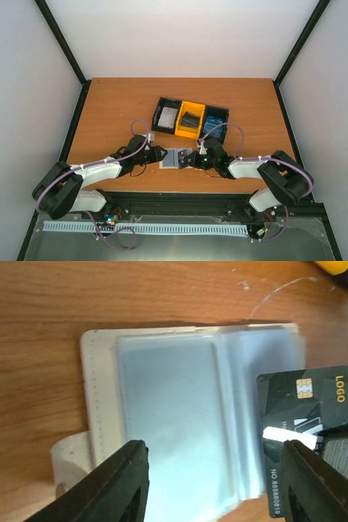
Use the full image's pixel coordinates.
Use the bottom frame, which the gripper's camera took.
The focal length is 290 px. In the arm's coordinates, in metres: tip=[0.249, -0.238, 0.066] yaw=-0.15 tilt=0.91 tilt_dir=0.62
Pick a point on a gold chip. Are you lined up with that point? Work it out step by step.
Gold chip: pixel (309, 396)
Spot straight below the gripper: (139, 441)
Gap right in the picture ≈ 0.085 m
Gap up in the picture ≈ 0.019 m
Picture right, in the arm's axes = (cos(yaw), sin(yaw)) = (cos(-0.15), sin(-0.15)) = (0.989, -0.149)
Picture up, in the arm's axes = (-sin(yaw), cos(yaw)) = (0.149, 0.989)
Move = gap right * picture right + gap up * picture up = 0.085 * (0.989, -0.149) + 0.019 * (0.149, 0.989) = (0.087, 0.006) m
New position = tip + move = (0.249, -0.238) + (0.087, 0.006) = (0.336, -0.232) m
Distance to move = sqrt(0.087^2 + 0.006^2) = 0.087 m
Lined up (within 0.02 m)? 0.087 >= 0.02, so no
